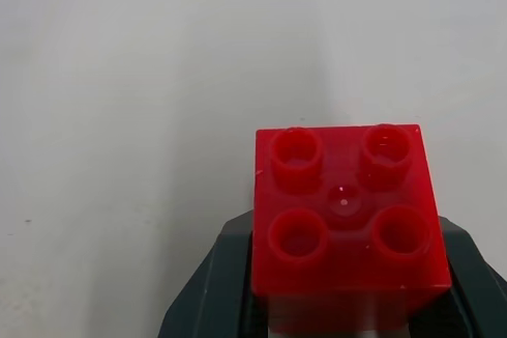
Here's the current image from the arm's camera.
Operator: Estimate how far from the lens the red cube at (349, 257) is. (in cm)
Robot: About 6.5 centimeters
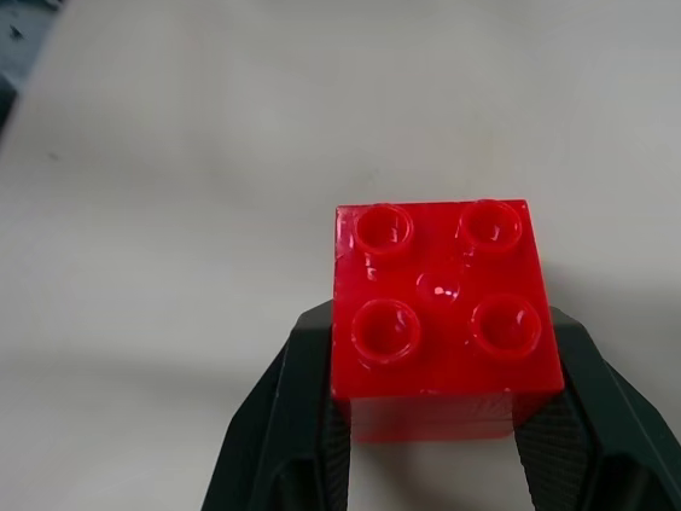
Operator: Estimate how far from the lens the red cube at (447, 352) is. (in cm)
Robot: About 6.6 centimeters
